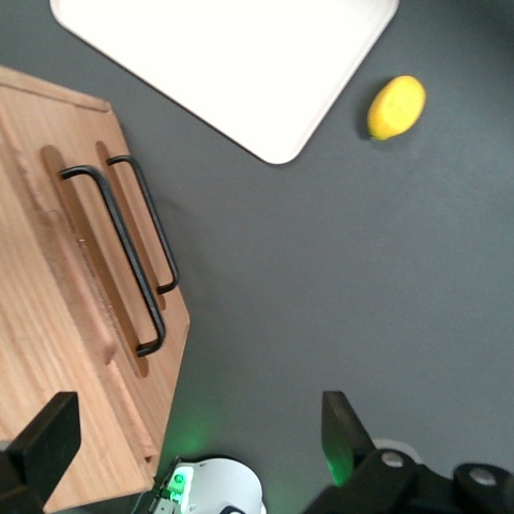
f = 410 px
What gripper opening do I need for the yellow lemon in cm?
5.9 centimetres.
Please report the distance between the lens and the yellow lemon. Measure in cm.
51.9 centimetres.
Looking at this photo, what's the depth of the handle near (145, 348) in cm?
36.3 centimetres.
